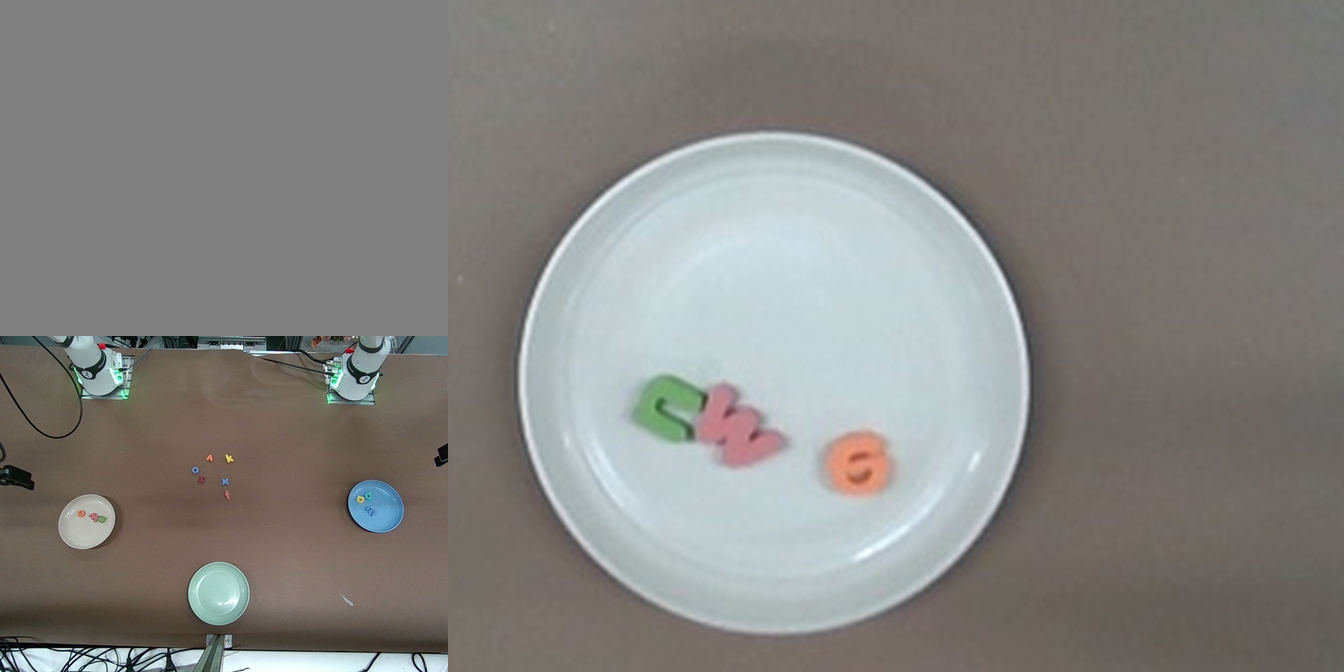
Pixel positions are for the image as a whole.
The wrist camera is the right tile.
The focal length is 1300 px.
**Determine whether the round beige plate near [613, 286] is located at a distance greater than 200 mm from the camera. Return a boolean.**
true

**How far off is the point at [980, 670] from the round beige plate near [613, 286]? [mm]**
about 222 mm

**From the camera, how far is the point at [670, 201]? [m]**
about 0.506 m

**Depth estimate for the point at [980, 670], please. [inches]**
about 21.5 in

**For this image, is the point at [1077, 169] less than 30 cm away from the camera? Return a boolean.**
false

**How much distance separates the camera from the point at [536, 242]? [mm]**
about 516 mm

